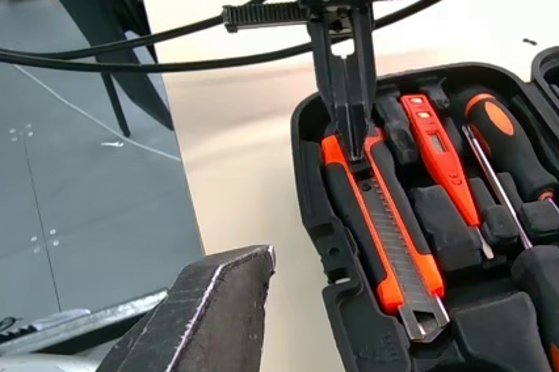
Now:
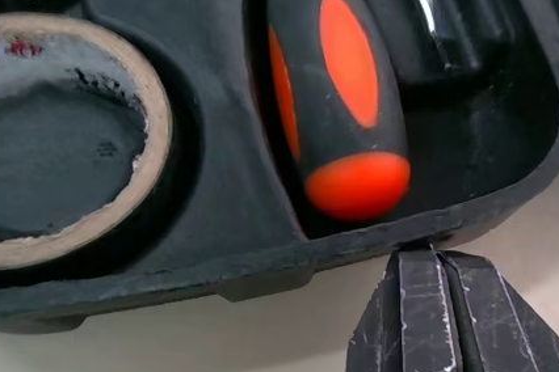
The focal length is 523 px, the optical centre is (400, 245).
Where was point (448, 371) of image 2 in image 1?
out of view
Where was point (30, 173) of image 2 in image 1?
out of view
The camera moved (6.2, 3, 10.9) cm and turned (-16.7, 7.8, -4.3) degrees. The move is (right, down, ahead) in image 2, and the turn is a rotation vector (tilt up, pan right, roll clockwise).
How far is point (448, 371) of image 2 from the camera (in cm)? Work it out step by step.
Match in image 1: out of view, so can't triangulate
Depth ≈ 6.6 cm
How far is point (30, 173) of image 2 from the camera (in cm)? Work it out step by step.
Match in image 1: out of view, so can't triangulate
Depth ≈ 10.0 cm
